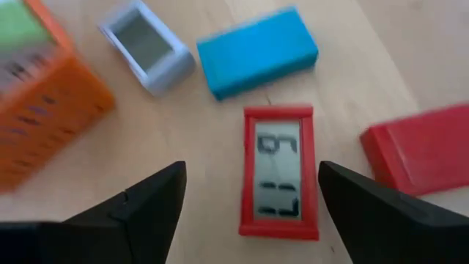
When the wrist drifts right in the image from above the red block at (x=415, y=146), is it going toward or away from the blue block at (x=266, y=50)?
away from

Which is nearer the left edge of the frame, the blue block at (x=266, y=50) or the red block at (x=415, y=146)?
the blue block

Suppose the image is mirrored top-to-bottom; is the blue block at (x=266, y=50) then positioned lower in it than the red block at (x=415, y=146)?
yes

